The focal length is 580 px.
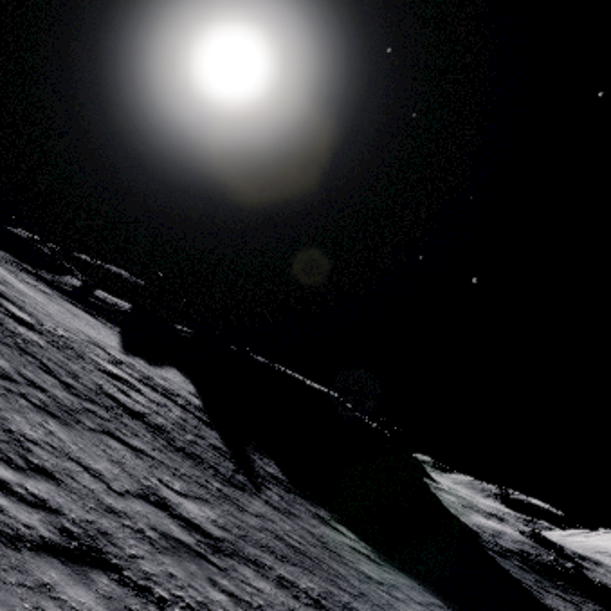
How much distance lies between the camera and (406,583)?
51.7 ft

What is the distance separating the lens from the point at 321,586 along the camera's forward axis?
1125 centimetres

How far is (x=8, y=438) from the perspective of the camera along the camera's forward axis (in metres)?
9.19

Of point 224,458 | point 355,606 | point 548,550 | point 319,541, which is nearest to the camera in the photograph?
point 355,606

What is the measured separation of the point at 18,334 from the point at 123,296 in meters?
33.8

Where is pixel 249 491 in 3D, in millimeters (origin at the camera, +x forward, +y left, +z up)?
(15156, 1442, -4949)

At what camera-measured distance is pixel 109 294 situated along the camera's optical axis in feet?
152

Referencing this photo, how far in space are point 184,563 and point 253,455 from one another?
11.9 metres

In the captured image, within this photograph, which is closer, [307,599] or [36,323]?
[307,599]

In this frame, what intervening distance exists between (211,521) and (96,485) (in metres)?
2.60

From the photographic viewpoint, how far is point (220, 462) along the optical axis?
16353 millimetres

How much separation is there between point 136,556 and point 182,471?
17.5ft

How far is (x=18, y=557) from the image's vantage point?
630cm

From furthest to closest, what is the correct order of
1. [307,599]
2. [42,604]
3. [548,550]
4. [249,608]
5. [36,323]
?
1. [548,550]
2. [36,323]
3. [307,599]
4. [249,608]
5. [42,604]

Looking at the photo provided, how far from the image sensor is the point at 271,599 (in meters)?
9.20

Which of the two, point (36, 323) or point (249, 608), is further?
point (36, 323)

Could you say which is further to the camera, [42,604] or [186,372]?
[186,372]

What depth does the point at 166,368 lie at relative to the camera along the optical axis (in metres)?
28.2

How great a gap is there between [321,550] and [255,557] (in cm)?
367

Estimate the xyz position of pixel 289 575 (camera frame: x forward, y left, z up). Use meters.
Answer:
(10.75, 0.28, -5.13)

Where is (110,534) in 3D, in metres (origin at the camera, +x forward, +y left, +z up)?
(8.09, 2.70, -3.22)

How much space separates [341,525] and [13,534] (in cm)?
1294

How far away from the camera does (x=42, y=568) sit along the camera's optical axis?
20.8 ft
